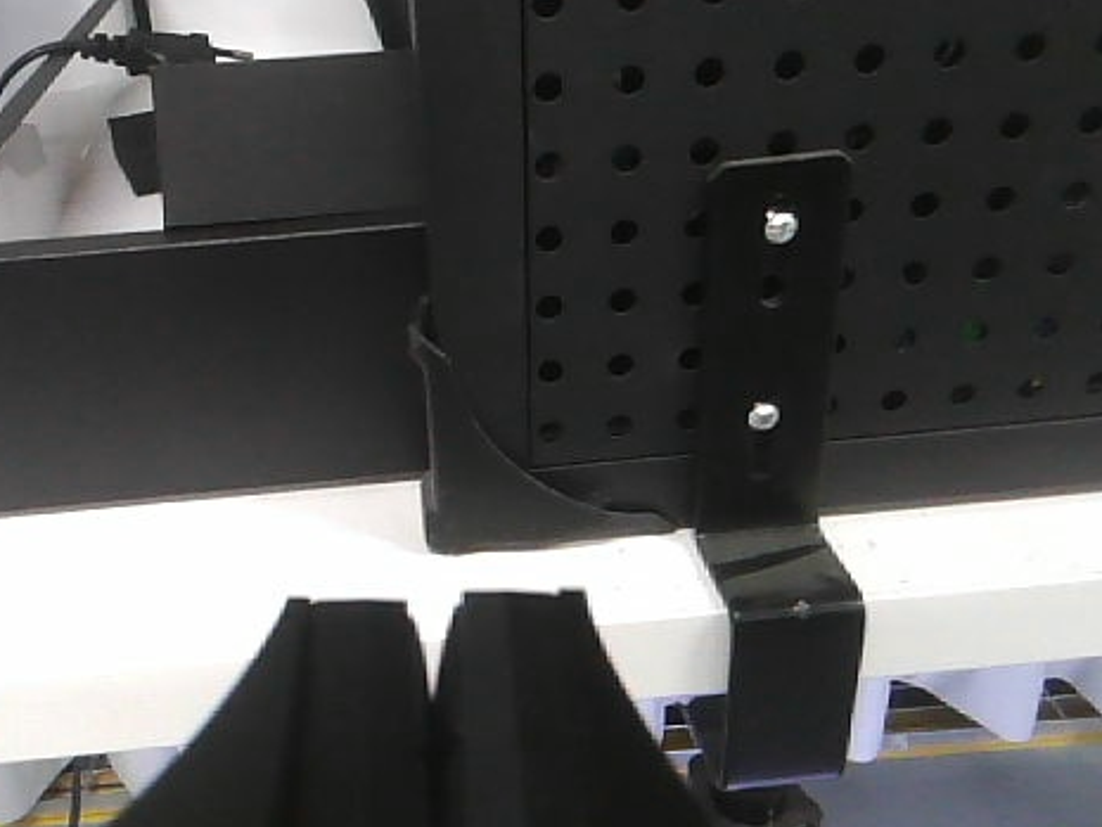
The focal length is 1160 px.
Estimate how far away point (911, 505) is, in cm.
29.0
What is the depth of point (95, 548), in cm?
29.8
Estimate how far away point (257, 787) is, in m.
0.079
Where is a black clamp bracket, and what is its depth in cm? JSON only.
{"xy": [778, 214], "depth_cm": 24.5}
